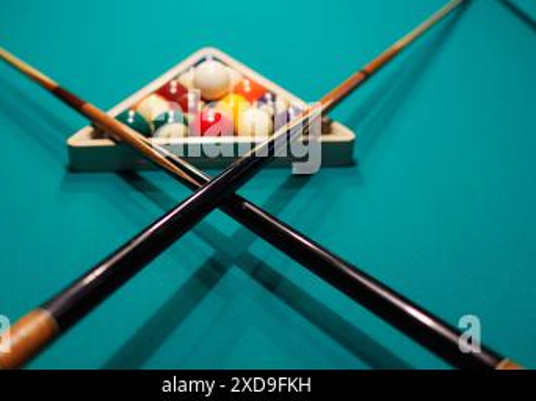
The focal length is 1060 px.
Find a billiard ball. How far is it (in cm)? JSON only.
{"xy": [212, 79], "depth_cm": 167.2}
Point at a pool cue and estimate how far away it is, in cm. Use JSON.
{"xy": [300, 242], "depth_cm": 135.0}
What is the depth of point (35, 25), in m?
2.01
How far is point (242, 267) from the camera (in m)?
1.40
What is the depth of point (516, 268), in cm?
140.5
